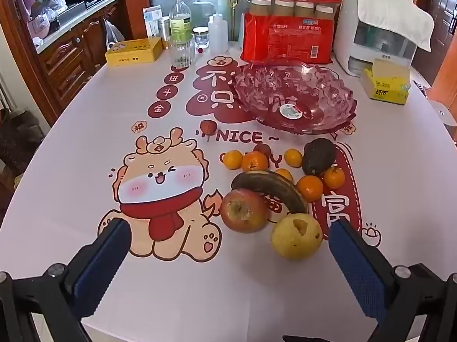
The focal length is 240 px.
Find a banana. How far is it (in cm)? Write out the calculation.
Pixel: (263, 182)
Edges: (238, 174), (306, 202)
Size in pixels = √((306 − 238)² + (202 − 174)²) = 74 px
Physical size ≈ 11.3 cm
Distance from the camera = focal length × physical size / size in pixels = 240 × 11.3 / 74 = 36.6 cm
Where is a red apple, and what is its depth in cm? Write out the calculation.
Pixel: (244, 211)
Edges: (220, 210), (268, 210)
Size in pixels = 268 − 220 = 48 px
Physical size ≈ 6.9 cm
Distance from the camera = focal length × physical size / size in pixels = 240 × 6.9 / 48 = 34.5 cm
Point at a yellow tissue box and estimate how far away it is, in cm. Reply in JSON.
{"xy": [386, 81], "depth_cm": 53.7}
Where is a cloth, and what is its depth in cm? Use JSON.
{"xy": [165, 221], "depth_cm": 35.8}
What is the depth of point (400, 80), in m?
0.53
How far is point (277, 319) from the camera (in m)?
0.26
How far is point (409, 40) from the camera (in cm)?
47.1
